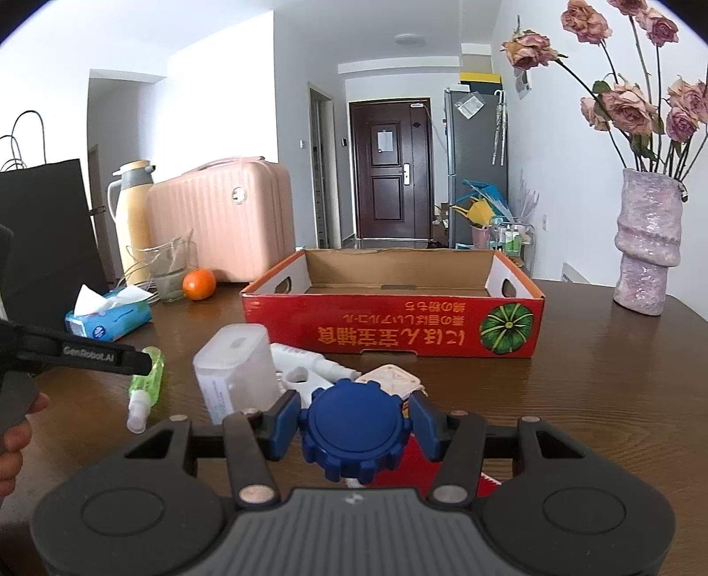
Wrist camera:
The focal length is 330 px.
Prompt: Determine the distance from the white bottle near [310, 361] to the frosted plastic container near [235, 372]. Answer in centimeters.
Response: about 10.9 centimeters

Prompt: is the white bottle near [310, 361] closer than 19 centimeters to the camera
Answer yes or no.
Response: no

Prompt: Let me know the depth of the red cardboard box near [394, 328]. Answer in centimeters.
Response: about 33.9 centimeters

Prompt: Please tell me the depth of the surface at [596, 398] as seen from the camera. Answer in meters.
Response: about 0.250 meters

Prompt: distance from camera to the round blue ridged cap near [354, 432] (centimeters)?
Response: about 11.4 centimeters

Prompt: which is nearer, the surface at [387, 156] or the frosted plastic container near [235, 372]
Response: the frosted plastic container near [235, 372]

